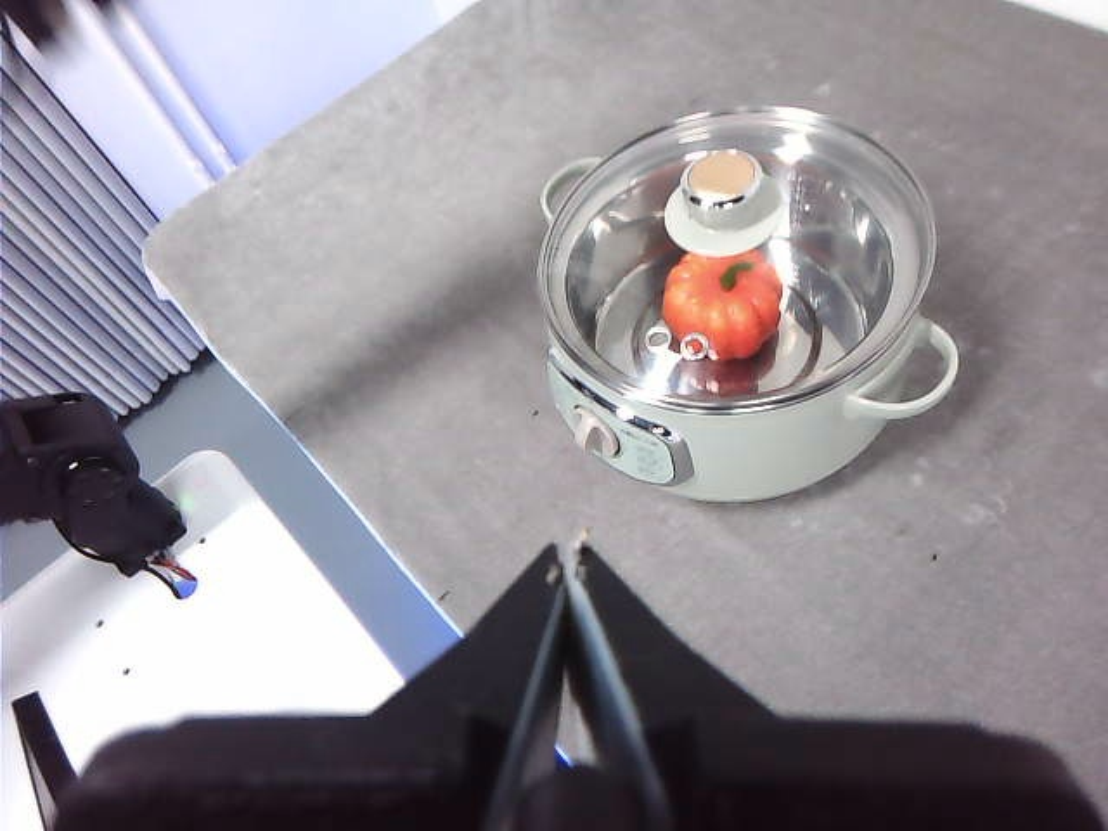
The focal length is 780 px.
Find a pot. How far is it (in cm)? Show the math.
Location: (743, 435)
Edge pixels: (548, 340), (933, 268)
Span in pixels = sqrt((933 - 548)^2 + (340 - 268)^2) = 392 px
Physical span: about 22.7 cm
Distance from the camera = focal length * physical span / span in pixels = 780 * 22.7 / 392 = 45.2 cm
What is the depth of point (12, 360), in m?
1.450
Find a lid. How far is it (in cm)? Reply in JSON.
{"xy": [733, 241], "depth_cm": 45.2}
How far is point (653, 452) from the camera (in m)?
0.476
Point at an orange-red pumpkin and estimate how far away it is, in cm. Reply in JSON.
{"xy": [722, 305], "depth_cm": 50.9}
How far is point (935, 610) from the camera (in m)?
0.485
